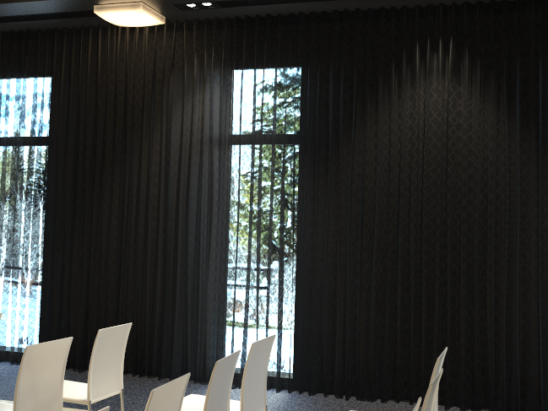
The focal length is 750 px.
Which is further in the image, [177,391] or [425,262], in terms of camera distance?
[425,262]

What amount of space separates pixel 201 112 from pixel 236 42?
2.48 feet

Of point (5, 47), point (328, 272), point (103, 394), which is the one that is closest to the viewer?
point (103, 394)

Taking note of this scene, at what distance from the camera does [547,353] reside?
6.08 metres

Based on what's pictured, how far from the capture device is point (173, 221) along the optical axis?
722cm

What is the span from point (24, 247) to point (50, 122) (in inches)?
51.2

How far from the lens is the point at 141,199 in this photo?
7.22 meters

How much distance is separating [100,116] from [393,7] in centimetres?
304

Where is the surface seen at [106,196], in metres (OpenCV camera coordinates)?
(-1.66, -0.09, 7.39)

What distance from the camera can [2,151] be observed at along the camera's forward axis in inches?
306

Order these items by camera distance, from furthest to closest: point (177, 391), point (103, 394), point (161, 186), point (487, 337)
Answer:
point (161, 186) > point (487, 337) > point (103, 394) > point (177, 391)

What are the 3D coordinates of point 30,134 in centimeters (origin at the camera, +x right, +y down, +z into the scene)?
(-251, -73, 767)

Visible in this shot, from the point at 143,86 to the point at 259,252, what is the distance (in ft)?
6.60

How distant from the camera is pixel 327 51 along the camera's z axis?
22.4 feet

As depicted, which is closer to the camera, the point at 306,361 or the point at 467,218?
the point at 467,218

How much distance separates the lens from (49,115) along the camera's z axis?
759 centimetres

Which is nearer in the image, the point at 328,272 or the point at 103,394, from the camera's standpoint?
the point at 103,394

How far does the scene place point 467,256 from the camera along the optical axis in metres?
6.37

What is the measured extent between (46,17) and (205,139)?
2074 millimetres

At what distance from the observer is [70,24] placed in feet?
25.1

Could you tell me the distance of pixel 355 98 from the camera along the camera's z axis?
6621mm

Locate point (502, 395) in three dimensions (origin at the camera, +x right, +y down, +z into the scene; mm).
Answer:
(1853, 1537, 6159)

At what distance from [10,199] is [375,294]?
152 inches
